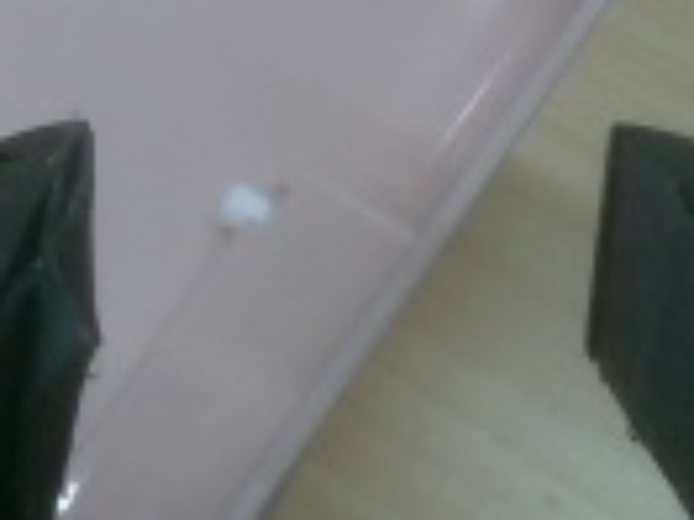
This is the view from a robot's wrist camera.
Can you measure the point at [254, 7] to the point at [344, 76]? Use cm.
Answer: 2.7 cm
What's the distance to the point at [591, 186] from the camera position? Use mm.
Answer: 248 mm
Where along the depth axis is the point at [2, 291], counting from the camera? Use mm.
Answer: 76 mm
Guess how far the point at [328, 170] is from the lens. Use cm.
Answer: 24.4 cm
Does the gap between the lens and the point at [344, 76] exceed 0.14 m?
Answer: yes
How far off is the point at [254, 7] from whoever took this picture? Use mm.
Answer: 254 mm
